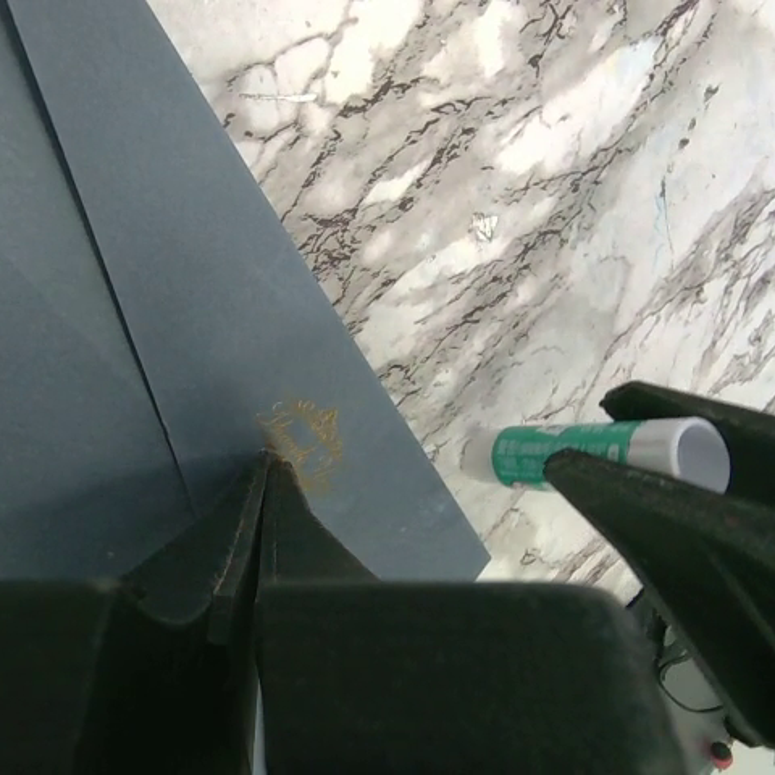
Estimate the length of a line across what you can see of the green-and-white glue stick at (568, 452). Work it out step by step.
Real size ≈ 7.4 cm
Edge pixels: (464, 451), (729, 455)
Apparent size = √((729 − 464)² + (455 − 451)²) = 265 px
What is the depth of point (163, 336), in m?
0.12
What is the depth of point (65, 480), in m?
0.12
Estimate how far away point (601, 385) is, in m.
0.25
